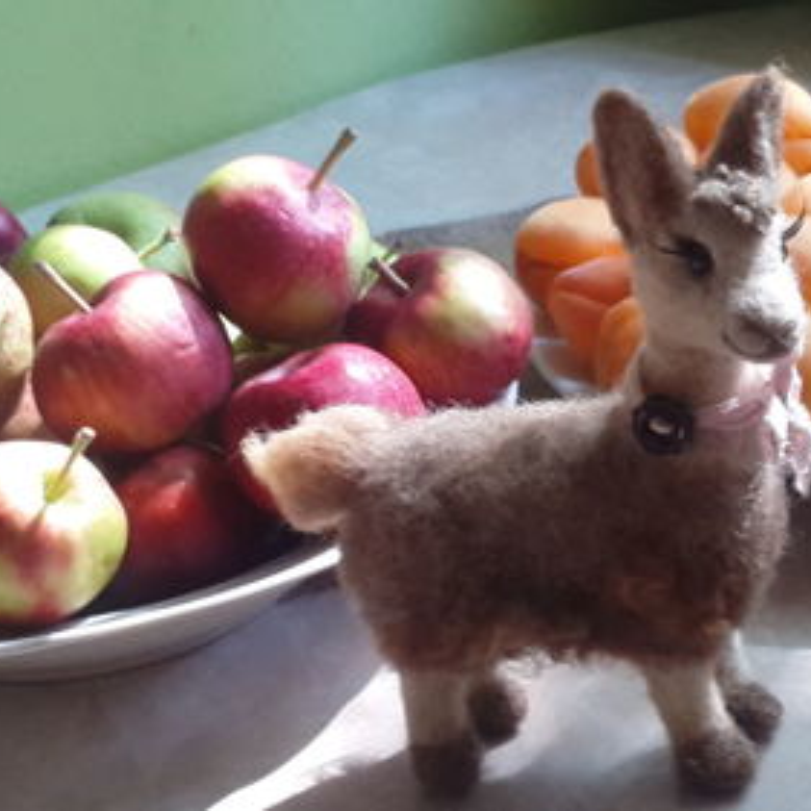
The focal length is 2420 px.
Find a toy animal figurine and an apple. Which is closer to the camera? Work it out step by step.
Toy animal figurine: at (595, 480), depth ≈ 59.9 cm
Apple: at (278, 246), depth ≈ 71.2 cm
Depths: 59.9 < 71.2
Closer: toy animal figurine
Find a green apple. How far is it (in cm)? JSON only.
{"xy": [24, 532], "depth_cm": 64.1}
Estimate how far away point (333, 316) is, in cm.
73.5
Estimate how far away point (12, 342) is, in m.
0.70
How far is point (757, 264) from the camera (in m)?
0.58
